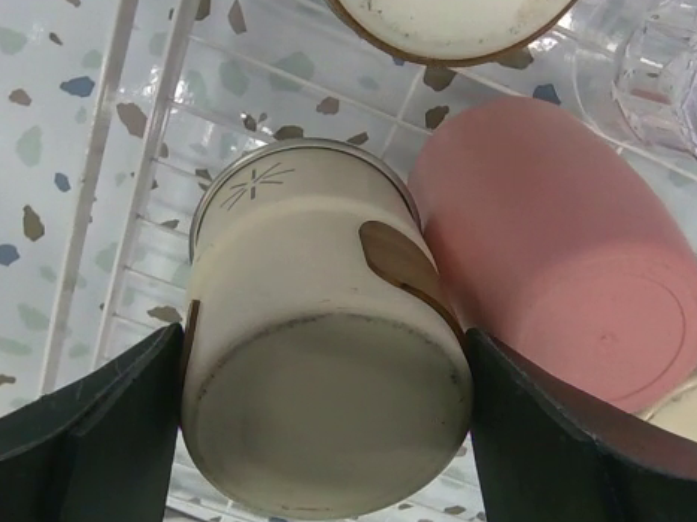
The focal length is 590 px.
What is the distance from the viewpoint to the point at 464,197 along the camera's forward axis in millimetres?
176

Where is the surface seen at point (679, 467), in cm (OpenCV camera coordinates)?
(3.6, 2.2, 6.4)

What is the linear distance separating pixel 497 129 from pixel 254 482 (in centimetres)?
13.3

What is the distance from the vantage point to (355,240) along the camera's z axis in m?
0.134

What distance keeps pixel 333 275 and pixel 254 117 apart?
17.0 cm

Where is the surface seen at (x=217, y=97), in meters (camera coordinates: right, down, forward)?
(-0.060, -0.074, 0.267)

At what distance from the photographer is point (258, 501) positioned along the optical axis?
0.131 meters

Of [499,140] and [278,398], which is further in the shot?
[499,140]

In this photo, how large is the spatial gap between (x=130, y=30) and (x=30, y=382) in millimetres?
216

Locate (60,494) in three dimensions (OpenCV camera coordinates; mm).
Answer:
(-39, 32, 78)

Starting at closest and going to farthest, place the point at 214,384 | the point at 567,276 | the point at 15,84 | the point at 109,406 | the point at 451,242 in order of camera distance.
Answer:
the point at 109,406
the point at 214,384
the point at 567,276
the point at 451,242
the point at 15,84

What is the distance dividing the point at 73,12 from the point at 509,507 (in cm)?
25.8

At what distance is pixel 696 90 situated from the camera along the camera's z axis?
0.157 m

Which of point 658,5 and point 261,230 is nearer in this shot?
point 261,230

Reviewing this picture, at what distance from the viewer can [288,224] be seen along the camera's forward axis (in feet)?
0.457

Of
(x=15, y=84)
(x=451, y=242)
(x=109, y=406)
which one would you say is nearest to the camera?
(x=109, y=406)

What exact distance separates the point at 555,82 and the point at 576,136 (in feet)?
0.315

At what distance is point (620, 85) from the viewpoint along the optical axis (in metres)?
0.188

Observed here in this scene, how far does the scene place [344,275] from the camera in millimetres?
121

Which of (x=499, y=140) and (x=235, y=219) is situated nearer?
(x=235, y=219)

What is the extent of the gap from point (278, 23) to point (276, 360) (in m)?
0.185

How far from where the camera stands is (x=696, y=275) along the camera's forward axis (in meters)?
0.135

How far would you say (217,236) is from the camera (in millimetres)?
151
